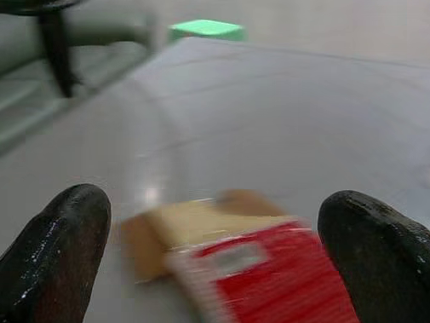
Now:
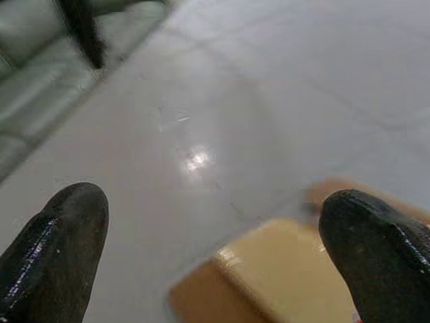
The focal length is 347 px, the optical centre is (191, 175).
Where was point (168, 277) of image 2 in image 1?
hidden
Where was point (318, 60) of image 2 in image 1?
[240, 131]
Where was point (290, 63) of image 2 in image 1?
[219, 130]
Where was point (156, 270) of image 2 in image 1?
hidden
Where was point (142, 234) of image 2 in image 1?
hidden
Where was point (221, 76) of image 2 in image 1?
[162, 130]
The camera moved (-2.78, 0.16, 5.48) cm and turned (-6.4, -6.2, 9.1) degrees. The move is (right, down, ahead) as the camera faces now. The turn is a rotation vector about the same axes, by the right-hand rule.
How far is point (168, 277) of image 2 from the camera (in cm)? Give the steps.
Same point in image 1: hidden, so can't triangulate
Depth ≈ 15.4 cm
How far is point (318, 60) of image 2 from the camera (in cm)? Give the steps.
Same point in image 1: (240, 131)
Lens distortion: small
With the camera's turn undone = (240, 131) rotated by (6.4, 6.2, -9.1) degrees = (269, 79)
Parallax in x = 269 - 318 = -49 px
Pixels from centre = 269 - 191 = 78 px
Depth = (focal length × move right - pixels from centre × move ahead) / parallax = (347 × (-2.78) - 78 × 5.48) / (-49) = (-964.66 - 427.44) / (-49) = -1392.1 / (-49) = 28.4 cm
